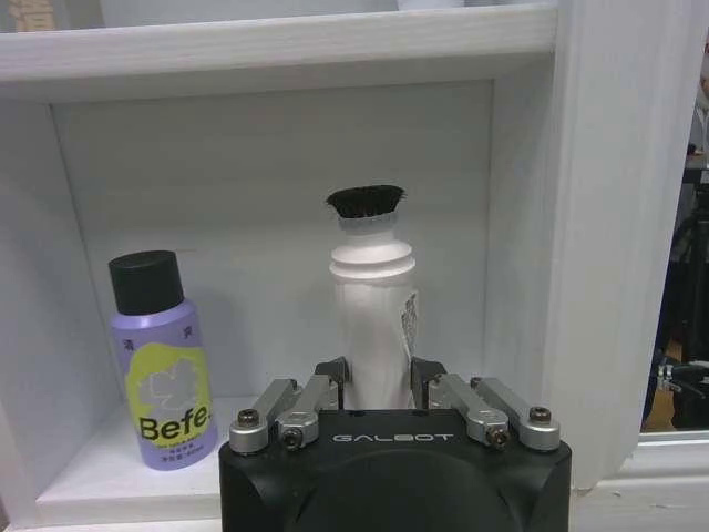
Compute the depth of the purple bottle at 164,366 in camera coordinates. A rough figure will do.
21 cm.
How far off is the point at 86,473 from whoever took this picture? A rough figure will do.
24 cm.
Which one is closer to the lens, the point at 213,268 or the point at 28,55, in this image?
The point at 28,55.
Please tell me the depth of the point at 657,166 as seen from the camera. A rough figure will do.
17 cm.
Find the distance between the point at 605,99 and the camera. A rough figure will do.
16 cm.
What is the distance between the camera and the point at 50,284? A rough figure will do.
24 cm.
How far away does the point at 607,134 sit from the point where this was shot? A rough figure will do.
16 cm.
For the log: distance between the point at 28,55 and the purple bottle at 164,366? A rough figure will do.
14 cm.
